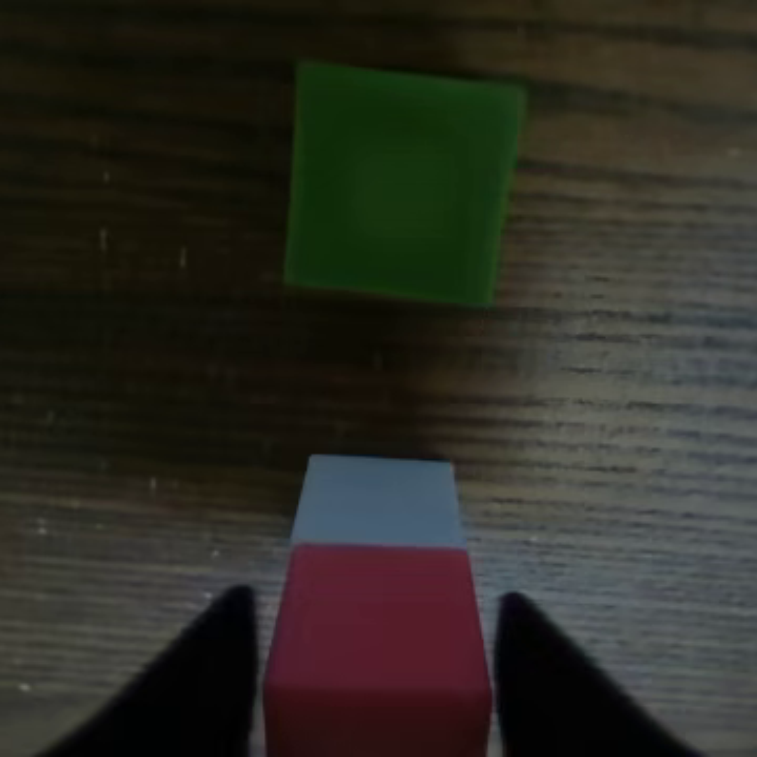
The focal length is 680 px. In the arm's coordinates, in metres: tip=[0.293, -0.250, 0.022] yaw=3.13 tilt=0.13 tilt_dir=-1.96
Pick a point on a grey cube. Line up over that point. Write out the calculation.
Grey cube: at (377, 501)
Going straight down, the gripper lands at: (369, 632)
Error right in the picture ~ 0.001 m
Error up in the picture ~ 0.011 m
Picture right, in the arm's axes = (cos(yaw), sin(yaw)) = (cos(3.13), sin(3.13)) = (-1.000, 0.012)
Picture up, in the arm's axes = (-sin(yaw), cos(yaw)) = (-0.012, -1.000)
Move = error right * picture right + error up * picture up = 0.001 * (-1.000, 0.012) + 0.011 * (-0.012, -1.000) = (-0.001, -0.011) m
New position = tip + move = (0.293, -0.250) + (-0.001, -0.011) = (0.292, -0.261) m
Length of the move = sqrt((-0.001)**2 + (-0.011)**2) = 0.011 m
Lined up already (within 0.02 m)? 0.011 < 0.02, so yes
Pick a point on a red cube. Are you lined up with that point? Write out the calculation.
Red cube: at (377, 657)
Going straight down, the gripper lands at: (369, 632)
Error right in the picture ~ 0.001 m
Error up in the picture ~ 0.009 m (as if seen from straight overhead; perspective puts the point's pixel below the landing spot)
Picture right, in the arm's axes = (cos(yaw), sin(yaw)) = (cos(3.13), sin(3.13)) = (-1.000, 0.012)
Picture up, in the arm's axes = (-sin(yaw), cos(yaw)) = (-0.012, -1.000)
Move = error right * picture right + error up * picture up = 0.001 * (-1.000, 0.012) + 0.009 * (-0.012, -1.000) = (-0.001, -0.009) m
New position = tip + move = (0.293, -0.250) + (-0.001, -0.009) = (0.292, -0.259) m
Length of the move = sqrt((-0.001)**2 + (-0.009)**2) = 0.009 m
Lined up (within 0.02 m)? 0.009 < 0.02, so yes
